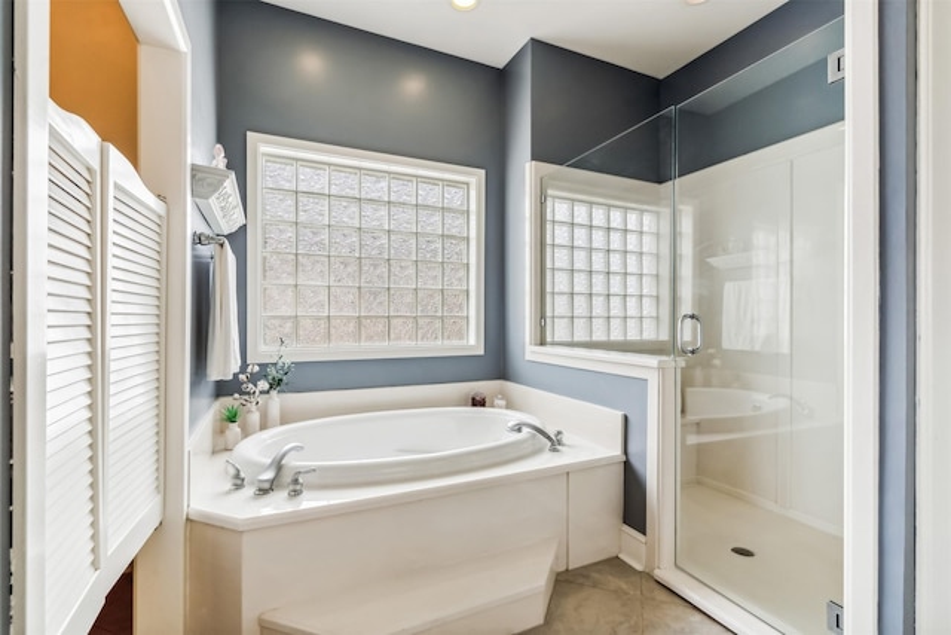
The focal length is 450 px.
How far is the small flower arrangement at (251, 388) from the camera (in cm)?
249.2
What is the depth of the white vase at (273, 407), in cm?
248.8
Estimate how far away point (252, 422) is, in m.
2.408
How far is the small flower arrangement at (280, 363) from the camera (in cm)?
257.4
